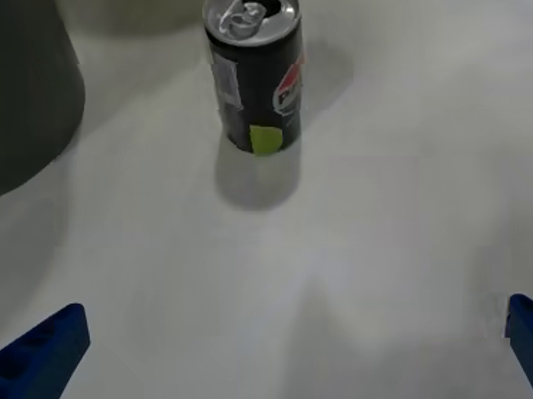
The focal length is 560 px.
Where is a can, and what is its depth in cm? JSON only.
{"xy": [255, 39], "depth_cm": 28.6}
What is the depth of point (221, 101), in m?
0.336
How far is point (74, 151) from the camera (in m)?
0.371
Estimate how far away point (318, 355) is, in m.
0.299
